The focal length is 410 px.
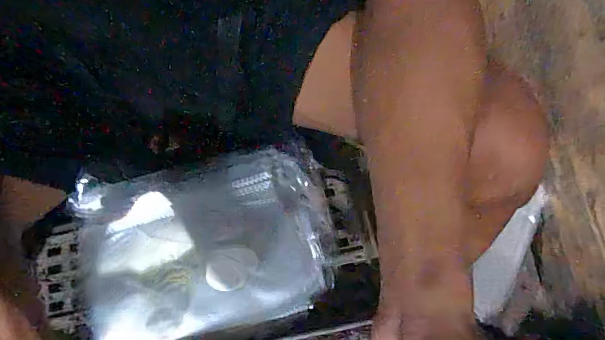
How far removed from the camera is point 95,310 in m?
0.376

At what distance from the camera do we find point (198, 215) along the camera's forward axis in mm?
424

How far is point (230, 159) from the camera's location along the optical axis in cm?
43.7

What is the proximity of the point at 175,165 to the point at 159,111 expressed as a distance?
0.190 feet

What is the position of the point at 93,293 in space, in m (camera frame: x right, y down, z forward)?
(-0.200, 0.118, 0.381)

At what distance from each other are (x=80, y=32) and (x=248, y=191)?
218 millimetres

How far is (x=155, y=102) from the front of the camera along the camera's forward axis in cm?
41.7

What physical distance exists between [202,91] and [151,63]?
57 mm

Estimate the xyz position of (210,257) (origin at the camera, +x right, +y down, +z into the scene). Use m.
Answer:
(-0.094, 0.089, 0.413)

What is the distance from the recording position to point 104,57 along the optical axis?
38.5 cm

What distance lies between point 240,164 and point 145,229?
4.67 inches

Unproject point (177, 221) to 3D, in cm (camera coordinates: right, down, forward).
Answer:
(-13.0, 5.4, 42.0)

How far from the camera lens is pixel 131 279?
0.396 meters

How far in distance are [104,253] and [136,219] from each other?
0.044m

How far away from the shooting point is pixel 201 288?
403 mm

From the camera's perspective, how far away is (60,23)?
35.3 centimetres

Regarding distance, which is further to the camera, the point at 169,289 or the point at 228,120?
the point at 228,120

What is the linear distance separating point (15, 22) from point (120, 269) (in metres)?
0.236

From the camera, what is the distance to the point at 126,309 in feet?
1.260
